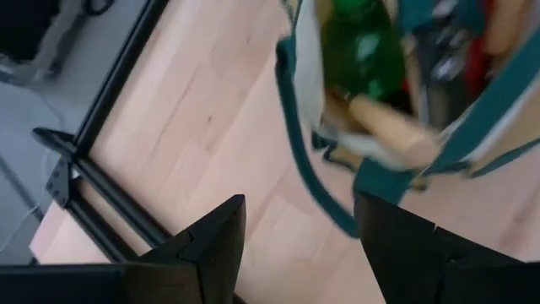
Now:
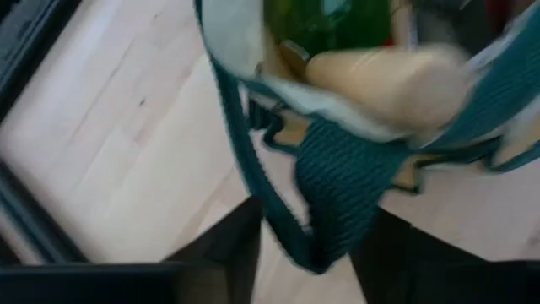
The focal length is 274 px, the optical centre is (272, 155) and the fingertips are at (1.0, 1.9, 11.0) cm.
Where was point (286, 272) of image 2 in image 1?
[334, 245]
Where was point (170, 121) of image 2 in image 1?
[234, 132]
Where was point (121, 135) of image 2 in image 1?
[194, 145]
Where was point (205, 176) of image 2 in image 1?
[266, 176]
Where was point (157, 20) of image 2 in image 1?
[215, 51]
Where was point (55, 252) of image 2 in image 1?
[157, 237]
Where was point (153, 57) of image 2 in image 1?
[216, 81]
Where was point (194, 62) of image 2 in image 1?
[251, 85]
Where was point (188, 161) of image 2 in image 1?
[251, 165]
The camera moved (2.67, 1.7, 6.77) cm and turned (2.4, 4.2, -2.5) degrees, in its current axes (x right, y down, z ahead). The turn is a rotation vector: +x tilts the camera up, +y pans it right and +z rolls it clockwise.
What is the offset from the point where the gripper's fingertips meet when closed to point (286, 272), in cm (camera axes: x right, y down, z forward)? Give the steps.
Same point in image 1: (334, 245)
Lens distortion: small
With the camera's turn undone = (334, 245) rotated by (-2.4, -4.2, 2.5) degrees = (310, 259)
Disparity in x = 310 - 286 = 24 px
Pixels from centre = 310 - 272 = 38 px
Depth = (focal length * move right - pixels from centre * move ahead) / disparity = (274 * 2.67 - 38 * 6.77) / 24 = (731.58 - 257.26) / 24 = 474.32 / 24 = 19.8 cm
Right of the camera = (x - centre x) * depth / focal length = (286 - 272) * 19.8 / 274 = 1.0 cm
Down from the camera = (y - centre y) * depth / focal length = (272 - 155) * 19.8 / 274 = 8.5 cm
Offset = (right, down, depth) - fingertips = (1.0, 8.5, 19.8) - (1.0, 1.9, 11.0) = (0.0, 6.6, 8.8) cm
Would the fingertips close on that exact spot? no
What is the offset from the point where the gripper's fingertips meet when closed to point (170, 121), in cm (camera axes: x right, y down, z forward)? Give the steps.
Same point in image 1: (234, 132)
Lens distortion: small
With the camera's turn undone = (234, 132) rotated by (-2.4, -4.2, 2.5) degrees = (214, 141)
Disparity in x = 214 - 170 = 44 px
Pixels from centre = 214 - 272 = -58 px
Depth = (focal length * move right - pixels from centre * move ahead) / disparity = (274 * 2.67 - (-58) * 6.77) / 44 = (731.58 - (-392.66)) / 44 = 1124.24 / 44 = 25.6 cm
Right of the camera = (x - centre x) * depth / focal length = (170 - 272) * 25.6 / 274 = -9.5 cm
Down from the camera = (y - centre y) * depth / focal length = (121 - 155) * 25.6 / 274 = -3.2 cm
Offset = (right, down, depth) - fingertips = (-9.5, -3.2, 25.6) - (1.0, 1.9, 11.0) = (-10.5, -5.1, 14.6) cm
Would the fingertips close on that exact spot? no
